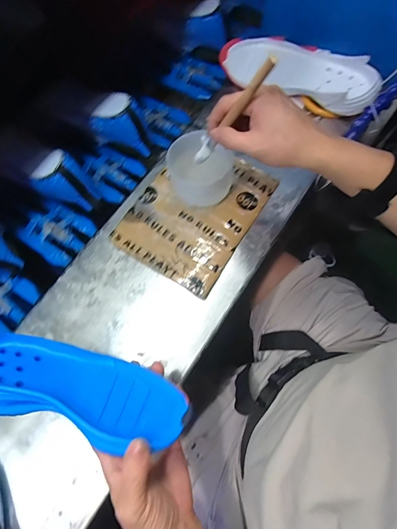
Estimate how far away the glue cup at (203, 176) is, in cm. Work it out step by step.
Edges: (200, 129), (200, 207)
True size across the view: about 11.7 cm
Size in pixels = 207 - 129 = 78 px
Focal length: about 320 px
Depth = focal length * true size / size in pixels = 320 * 11.7 / 78 = 48.0 cm
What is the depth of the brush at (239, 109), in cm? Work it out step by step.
Edges: (274, 56), (195, 162)
True size across the view: about 15.1 cm
Size in pixels = sqrt((274 - 195)^2 + (162 - 56)^2) = 132 px
Depth = focal length * true size / size in pixels = 320 * 15.1 / 132 = 36.6 cm
